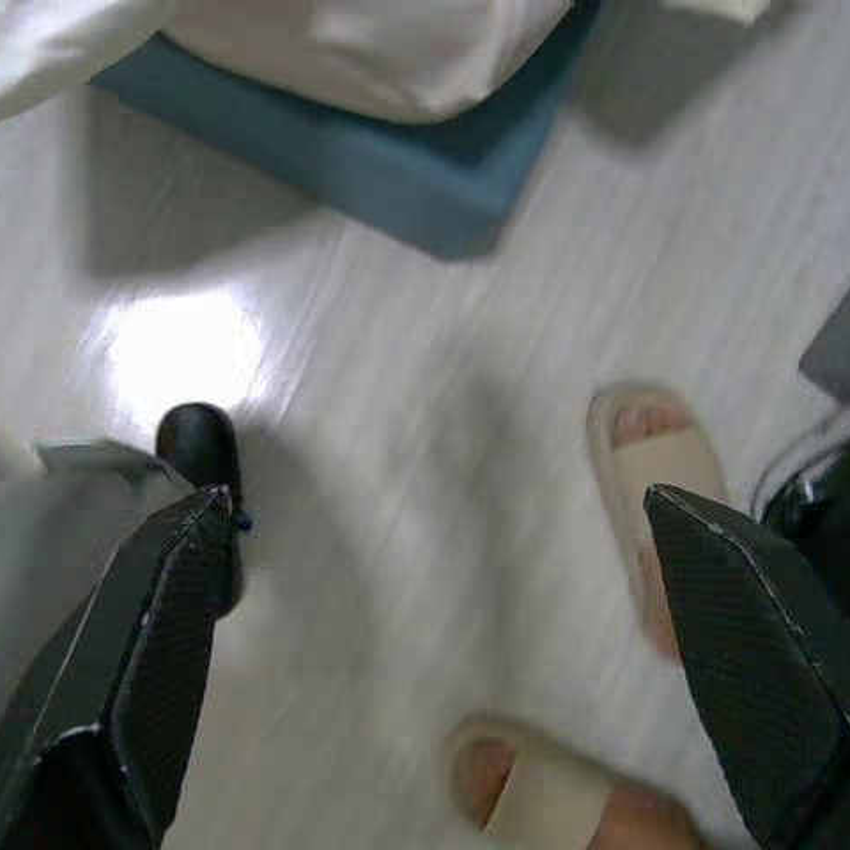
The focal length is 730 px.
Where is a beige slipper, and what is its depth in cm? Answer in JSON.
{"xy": [553, 797], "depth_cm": 66.1}
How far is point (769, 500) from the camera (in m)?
0.722
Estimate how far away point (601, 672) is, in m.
0.743
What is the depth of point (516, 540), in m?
0.729
